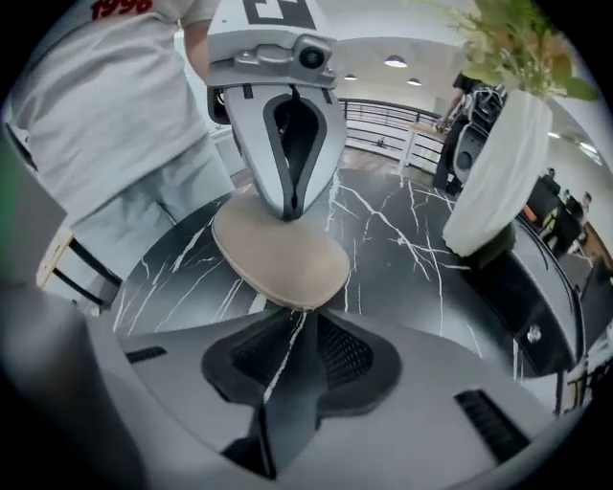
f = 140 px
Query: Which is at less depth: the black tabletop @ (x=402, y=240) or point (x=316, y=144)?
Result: point (x=316, y=144)
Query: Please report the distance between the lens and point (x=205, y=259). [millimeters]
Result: 164 millimeters
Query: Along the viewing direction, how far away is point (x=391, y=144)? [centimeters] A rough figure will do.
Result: 230 centimeters
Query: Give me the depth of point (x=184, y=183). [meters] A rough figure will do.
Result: 0.21 meters
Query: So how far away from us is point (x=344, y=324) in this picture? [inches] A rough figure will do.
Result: 3 inches
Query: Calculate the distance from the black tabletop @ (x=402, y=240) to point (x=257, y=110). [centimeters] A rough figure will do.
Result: 21 centimeters
